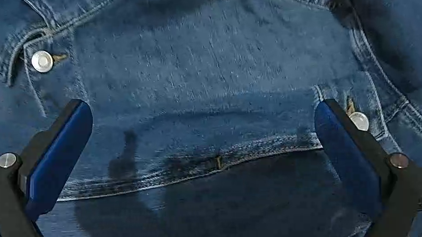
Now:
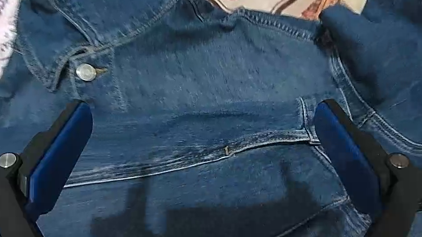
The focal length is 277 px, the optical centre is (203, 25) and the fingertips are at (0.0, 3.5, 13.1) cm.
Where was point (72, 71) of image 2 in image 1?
[26, 61]
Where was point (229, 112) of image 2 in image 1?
[222, 109]
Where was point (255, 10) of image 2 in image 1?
out of view
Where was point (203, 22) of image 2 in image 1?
out of view
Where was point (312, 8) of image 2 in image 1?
out of view
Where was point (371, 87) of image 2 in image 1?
[402, 68]
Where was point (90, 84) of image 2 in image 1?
[46, 76]
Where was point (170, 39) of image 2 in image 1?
[143, 12]
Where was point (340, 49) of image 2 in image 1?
[362, 19]
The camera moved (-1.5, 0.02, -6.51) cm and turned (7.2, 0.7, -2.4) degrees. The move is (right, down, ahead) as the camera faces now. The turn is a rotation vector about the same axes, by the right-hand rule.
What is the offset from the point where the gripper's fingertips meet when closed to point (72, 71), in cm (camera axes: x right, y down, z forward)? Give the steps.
Same point in image 1: (26, 61)
Lens distortion: too large to triangulate
Depth by eye ≈ 23.7 cm
Right of the camera ≈ -12.4 cm
Down from the camera ≈ 4.4 cm
From the fingertips = (right, down, depth) − fingertips = (-12.4, 4.4, 23.7) − (0.0, 3.5, 13.1) = (-12.4, 0.9, 10.6) cm
Would the fingertips close on that exact spot? no
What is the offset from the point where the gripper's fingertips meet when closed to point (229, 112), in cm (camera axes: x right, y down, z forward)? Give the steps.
Same point in image 1: (222, 109)
Lens distortion: small
Without the rotation = (222, 109) rotated by (-7.2, -0.7, 2.4) degrees = (215, 149)
Parallax in y = 149 − 112 = 37 px
Pixels from centre = 149 − 25 = 124 px
Depth = (focal length × move down − pixels from centre × move ahead) ÷ parallax = (277 × 0.02 − 124 × (-6.51)) ÷ 37 = (5.54 − (-807.24)) ÷ 37 = 812.78 ÷ 37 = 22.0 cm
Right of the camera ≈ 2.1 cm
Down from the camera ≈ 7.2 cm
From the fingertips = (right, down, depth) − fingertips = (2.1, 7.2, 22.0) − (0.0, 3.5, 13.1) = (2.1, 3.7, 8.9) cm
Would the fingertips close on that exact spot? no
